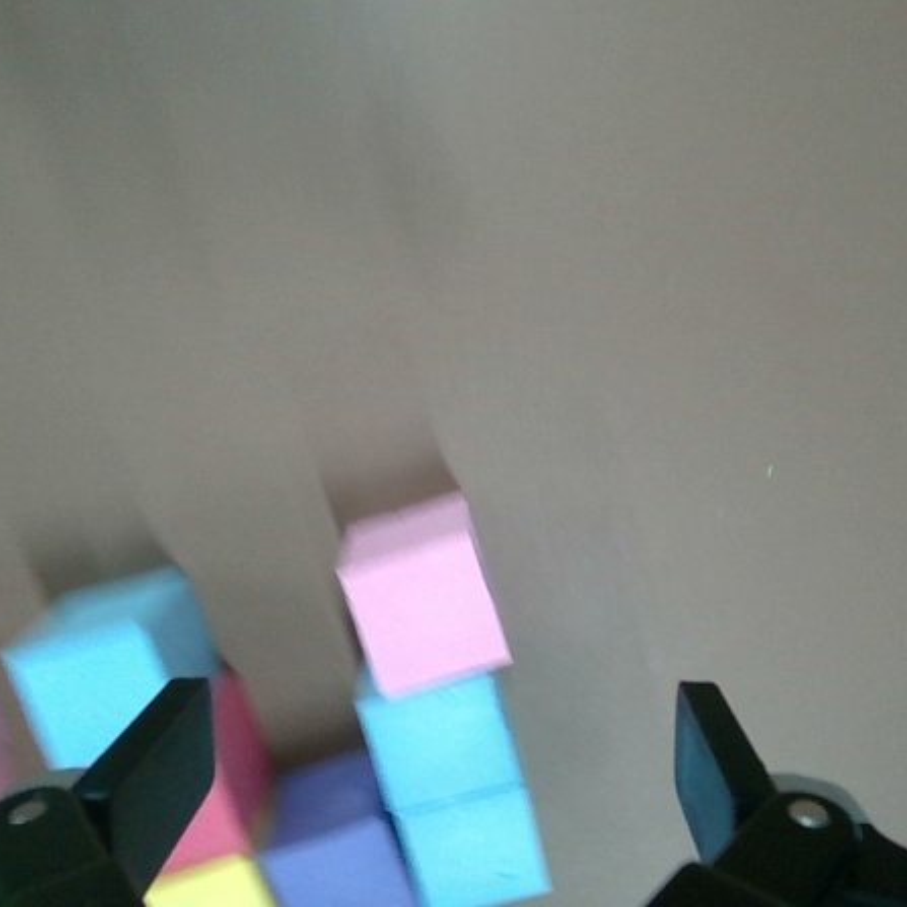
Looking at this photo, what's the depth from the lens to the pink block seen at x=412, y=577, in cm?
33.3 centimeters.
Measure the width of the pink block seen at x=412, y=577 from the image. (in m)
0.057 meters.
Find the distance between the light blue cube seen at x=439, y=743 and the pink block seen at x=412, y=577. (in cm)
8.3 centimeters.
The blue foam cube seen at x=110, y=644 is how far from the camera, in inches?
13.1 inches.
